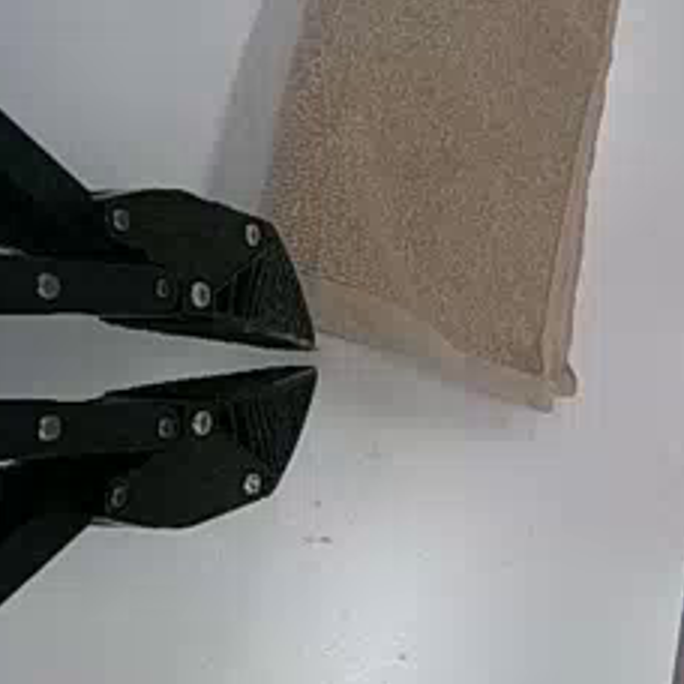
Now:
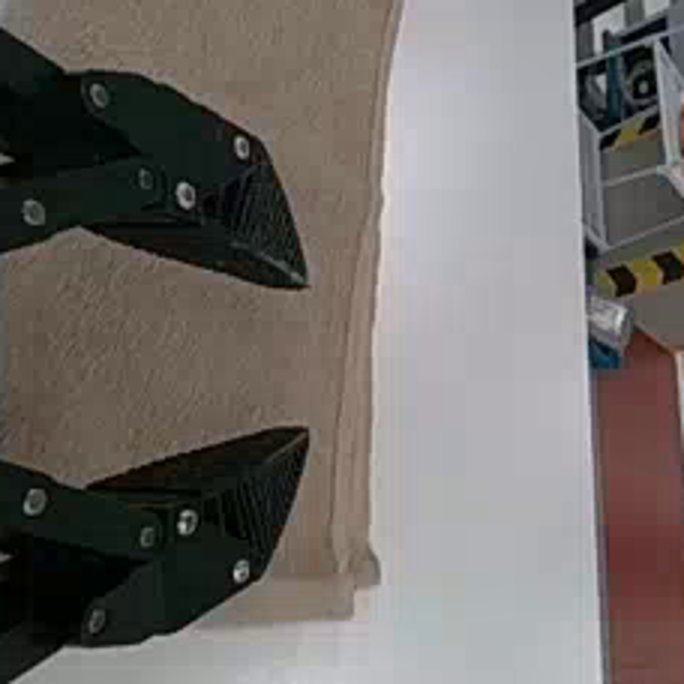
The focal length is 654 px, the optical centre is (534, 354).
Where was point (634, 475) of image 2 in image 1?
out of view
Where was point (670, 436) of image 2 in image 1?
out of view
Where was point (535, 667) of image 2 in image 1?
[620, 530]
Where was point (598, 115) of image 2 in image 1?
out of view
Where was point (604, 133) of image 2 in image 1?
out of view
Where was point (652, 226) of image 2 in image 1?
out of view
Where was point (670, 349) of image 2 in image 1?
out of view
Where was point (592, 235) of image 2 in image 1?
out of view
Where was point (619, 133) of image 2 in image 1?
out of view
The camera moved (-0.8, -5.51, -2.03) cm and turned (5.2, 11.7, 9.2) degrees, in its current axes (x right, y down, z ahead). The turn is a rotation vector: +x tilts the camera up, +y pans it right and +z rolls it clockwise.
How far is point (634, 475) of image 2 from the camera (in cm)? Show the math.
In image 1: out of view, so can't triangulate
Estimated depth ≈ 252.2 cm
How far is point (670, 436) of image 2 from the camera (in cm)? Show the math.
In image 1: out of view, so can't triangulate
Estimated depth ≈ 295.0 cm
